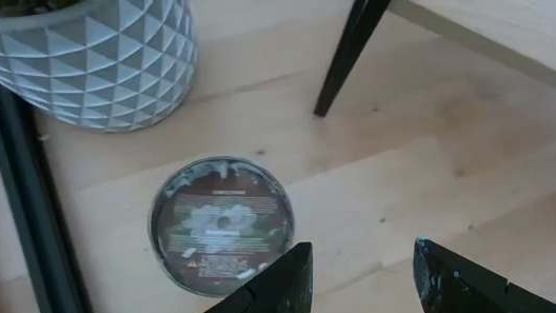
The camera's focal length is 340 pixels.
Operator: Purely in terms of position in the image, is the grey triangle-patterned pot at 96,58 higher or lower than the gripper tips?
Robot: higher
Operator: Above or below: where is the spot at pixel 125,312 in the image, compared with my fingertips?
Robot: below
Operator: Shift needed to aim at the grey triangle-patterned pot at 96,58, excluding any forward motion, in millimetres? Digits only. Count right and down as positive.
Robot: -130, -61
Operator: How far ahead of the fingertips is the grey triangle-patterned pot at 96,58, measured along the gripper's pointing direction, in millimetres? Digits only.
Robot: 90
